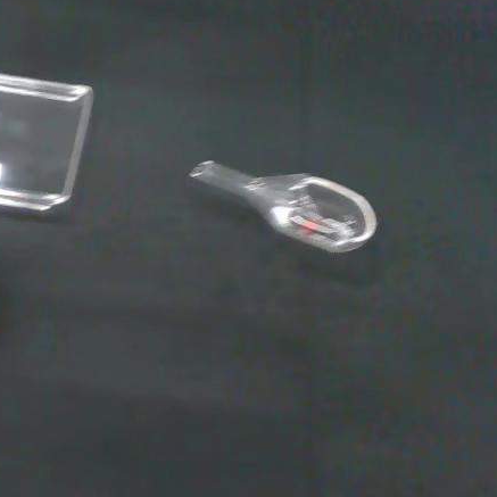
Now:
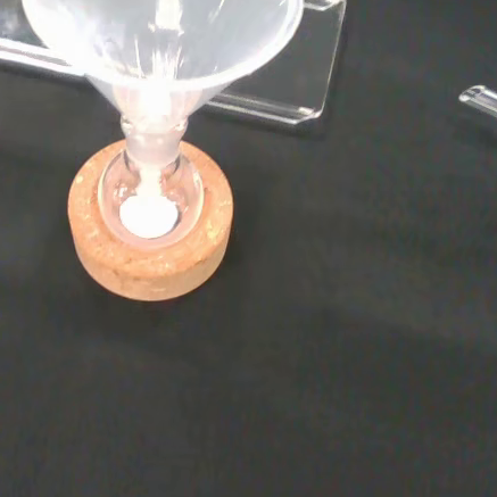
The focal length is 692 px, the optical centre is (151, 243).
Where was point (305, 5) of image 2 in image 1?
[55, 97]
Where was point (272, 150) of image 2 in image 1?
[22, 237]
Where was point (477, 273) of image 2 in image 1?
[209, 333]
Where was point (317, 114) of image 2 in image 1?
[65, 198]
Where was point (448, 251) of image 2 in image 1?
[184, 316]
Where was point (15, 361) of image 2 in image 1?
out of view
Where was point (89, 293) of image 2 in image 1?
out of view
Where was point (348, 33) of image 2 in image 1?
[96, 121]
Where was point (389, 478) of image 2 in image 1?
out of view
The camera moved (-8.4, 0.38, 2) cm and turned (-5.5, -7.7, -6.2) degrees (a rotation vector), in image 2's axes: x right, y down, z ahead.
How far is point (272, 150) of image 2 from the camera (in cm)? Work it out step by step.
Same point in image 1: (22, 237)
Lens distortion: small
With the camera's turn undone = (22, 237) rotated by (5.5, 7.7, 6.2) degrees = (121, 162)
Shift in x = 121 - 272 = -151 px
Pixels from centre = 121 - 151 = -30 px
Depth = (focal length × move right - pixels from centre × move ahead) / shift = (692 × (-8.4) - (-30) × 2) / (-151) = (-5812.8 - (-60)) / (-151) = -5752.8 / (-151) = 38.1 cm
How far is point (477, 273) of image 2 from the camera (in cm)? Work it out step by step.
Same point in image 1: (209, 333)
Lens distortion: small
With the camera's turn undone = (209, 333) rotated by (5.5, 7.7, 6.2) degrees = (297, 278)
Shift in x = 297 - 477 = -180 px
Pixels from centre = 297 - 151 = 146 px
Depth = (focal length × move right - pixels from centre × move ahead) / shift = (692 × (-8.4) - 146 × 2) / (-180) = (-5812.8 - 292) / (-180) = -6104.8 / (-180) = 33.9 cm
